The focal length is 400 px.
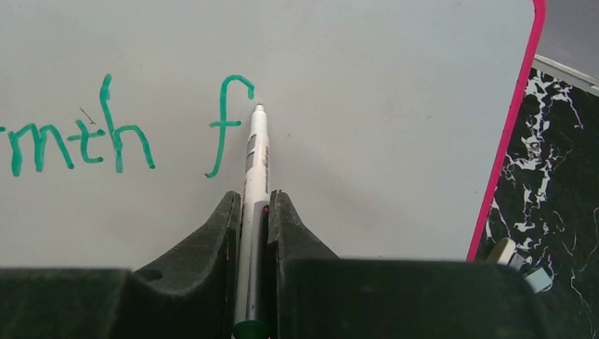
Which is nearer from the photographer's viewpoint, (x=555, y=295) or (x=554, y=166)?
(x=555, y=295)

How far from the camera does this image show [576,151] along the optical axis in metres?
0.477

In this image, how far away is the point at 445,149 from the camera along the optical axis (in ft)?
0.791

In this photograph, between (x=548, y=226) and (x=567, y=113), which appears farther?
(x=567, y=113)

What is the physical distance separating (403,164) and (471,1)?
0.094m

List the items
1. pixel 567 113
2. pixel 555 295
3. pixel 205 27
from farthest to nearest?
1. pixel 567 113
2. pixel 555 295
3. pixel 205 27

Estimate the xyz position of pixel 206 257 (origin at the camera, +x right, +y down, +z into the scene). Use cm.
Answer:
(-1.9, 1.8, 8.3)

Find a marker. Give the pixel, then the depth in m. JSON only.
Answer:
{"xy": [256, 153], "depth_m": 0.167}

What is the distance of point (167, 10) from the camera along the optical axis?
18.0 cm

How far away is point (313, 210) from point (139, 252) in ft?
0.350

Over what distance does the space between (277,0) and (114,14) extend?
0.247ft

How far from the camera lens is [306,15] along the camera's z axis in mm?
192

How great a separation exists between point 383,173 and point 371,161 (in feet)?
0.039

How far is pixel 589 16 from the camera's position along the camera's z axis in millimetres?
484

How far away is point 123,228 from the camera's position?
0.228 meters

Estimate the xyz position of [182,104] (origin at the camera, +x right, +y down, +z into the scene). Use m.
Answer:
(-0.060, -0.033, 0.202)

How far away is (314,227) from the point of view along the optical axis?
0.821ft

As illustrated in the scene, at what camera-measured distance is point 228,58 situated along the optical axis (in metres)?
0.195
